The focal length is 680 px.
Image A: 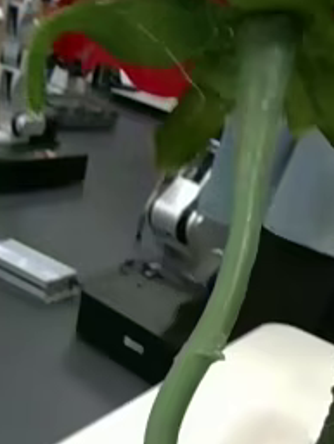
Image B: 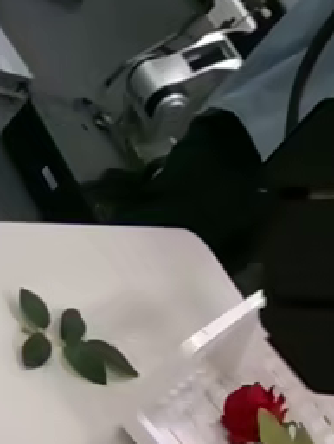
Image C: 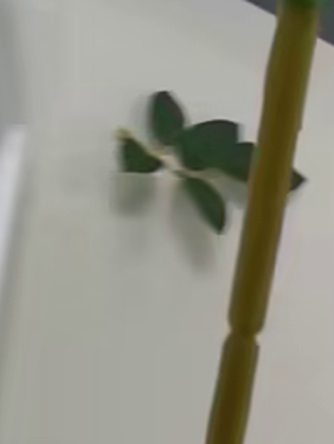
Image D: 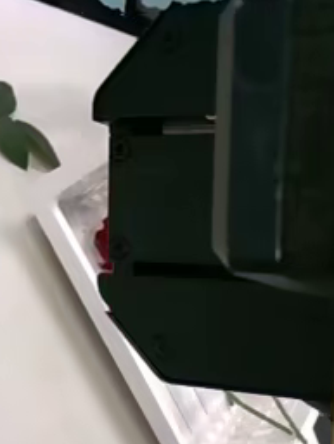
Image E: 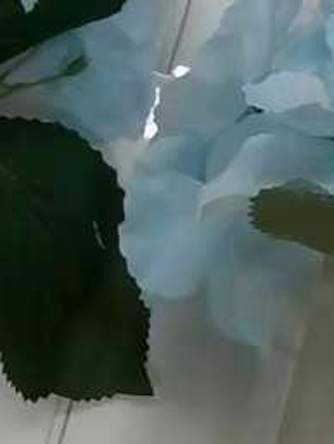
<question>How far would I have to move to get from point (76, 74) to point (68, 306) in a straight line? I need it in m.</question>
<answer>approximately 0.08m</answer>
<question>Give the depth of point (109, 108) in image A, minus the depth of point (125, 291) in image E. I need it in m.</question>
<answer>5.58m</answer>
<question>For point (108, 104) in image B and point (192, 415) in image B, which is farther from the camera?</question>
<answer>point (108, 104) in image B</answer>
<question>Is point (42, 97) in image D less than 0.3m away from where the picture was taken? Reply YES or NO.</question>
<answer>NO</answer>
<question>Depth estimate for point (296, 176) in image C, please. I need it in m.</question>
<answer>approximately 0.50m</answer>
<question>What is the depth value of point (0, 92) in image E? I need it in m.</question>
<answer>approximately 0.24m</answer>
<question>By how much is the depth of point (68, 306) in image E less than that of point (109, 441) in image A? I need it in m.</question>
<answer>0.46m</answer>
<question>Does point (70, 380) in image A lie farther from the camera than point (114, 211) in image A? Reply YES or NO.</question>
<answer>NO</answer>
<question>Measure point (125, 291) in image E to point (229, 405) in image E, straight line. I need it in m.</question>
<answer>approximately 0.06m</answer>
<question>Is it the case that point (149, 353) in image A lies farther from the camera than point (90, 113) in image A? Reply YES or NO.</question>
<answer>NO</answer>
